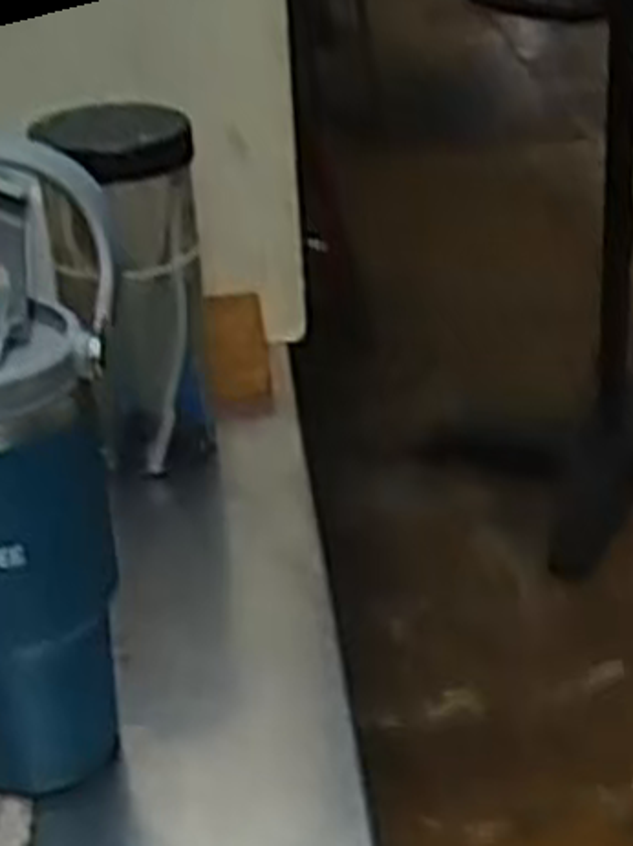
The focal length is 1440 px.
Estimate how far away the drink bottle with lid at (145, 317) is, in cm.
83.7
